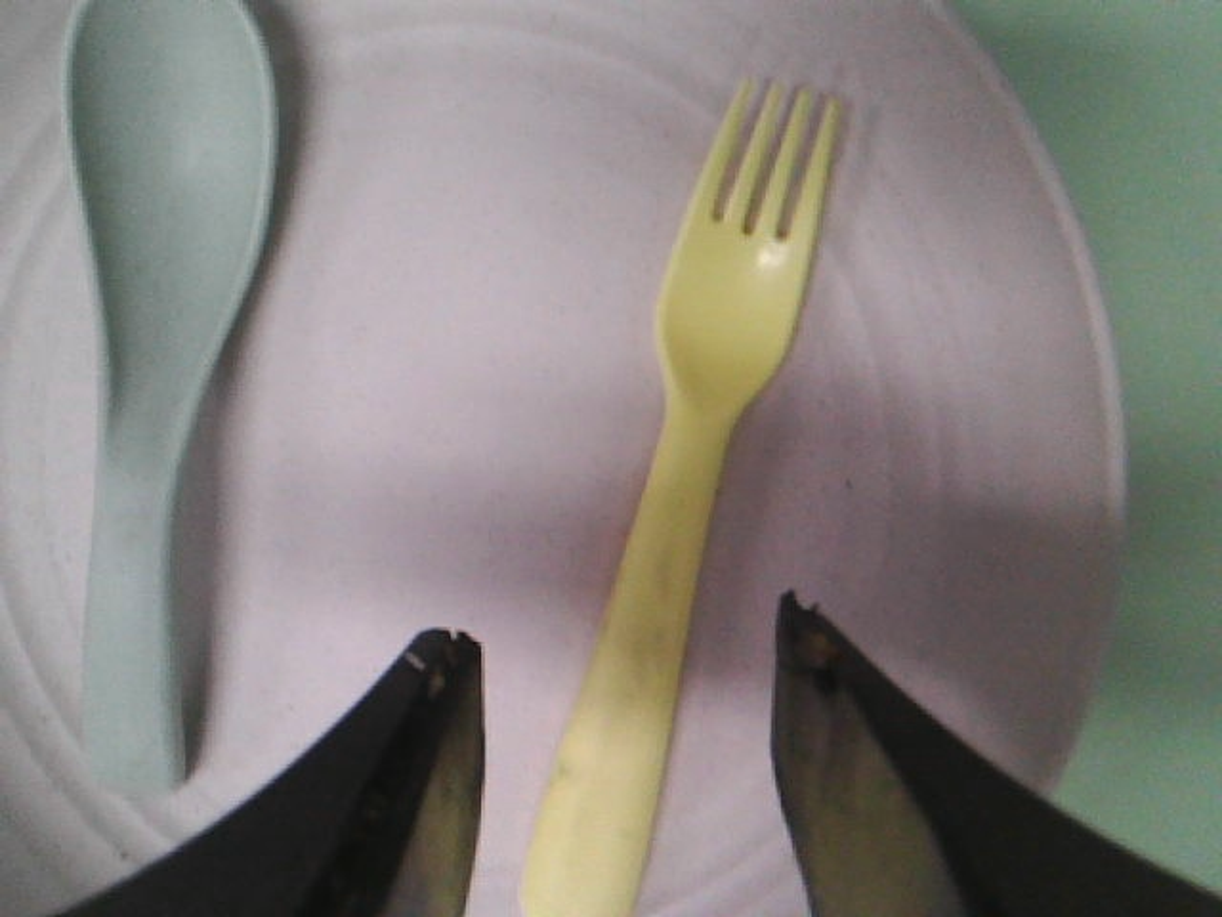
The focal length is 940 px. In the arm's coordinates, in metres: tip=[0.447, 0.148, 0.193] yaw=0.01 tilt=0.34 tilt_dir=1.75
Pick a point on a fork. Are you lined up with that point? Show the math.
Fork: at (682, 499)
Spot straight below the gripper: (643, 601)
Offset right in the picture ≈ 0.007 m
Offset up in the picture ≈ 0.019 m
Picture right, in the arm's axes = (cos(yaw), sin(yaw)) = (cos(0.01), sin(0.01)) = (1.000, 0.010)
Picture up, in the arm's axes = (-sin(yaw), cos(yaw)) = (-0.010, 1.000)
Move = offset right × picture right + offset up × picture up = 0.007 × (1.000, 0.010) + 0.019 × (-0.010, 1.000) = (0.007, 0.019) m
Goal = tip + move = (0.447, 0.148) + (0.007, 0.019) = (0.454, 0.167) m
Length of the move = √(0.007² + 0.019²) = 0.02025 m
Lined up (within 0.02 m)? 0.02025 ≥ 0.02, so no
